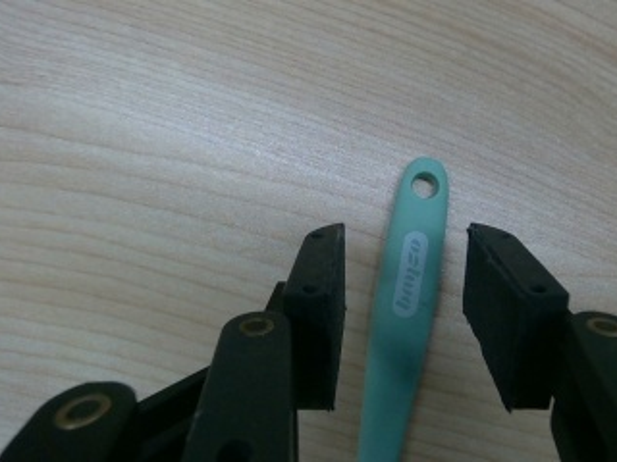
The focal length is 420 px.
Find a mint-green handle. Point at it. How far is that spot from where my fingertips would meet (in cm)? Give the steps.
Where the fingertips would meet: at (404, 255), depth ≈ 11.2 cm
Mint-green handle: at (413, 249), depth ≈ 12.0 cm
Forward = object depth − fingertip depth = 12.0 − 11.2 = 0.8 cm
Right of the fingertips ≈ 0.3 cm
Down from the fingertips ≈ -0.1 cm
Total distance = √(forward² + right² + down²) = √(0.8² + 0.3² + (-0.1)²) = 0.9 cm
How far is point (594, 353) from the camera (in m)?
0.061
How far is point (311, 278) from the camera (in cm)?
7.6
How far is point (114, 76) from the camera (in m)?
0.128
